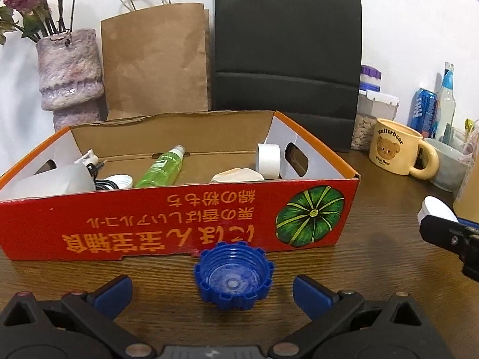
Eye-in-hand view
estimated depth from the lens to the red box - 0.18 meters
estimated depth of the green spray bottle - 0.27 meters
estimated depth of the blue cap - 0.16 meters
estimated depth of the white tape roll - 0.29 meters
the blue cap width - 0.05 meters
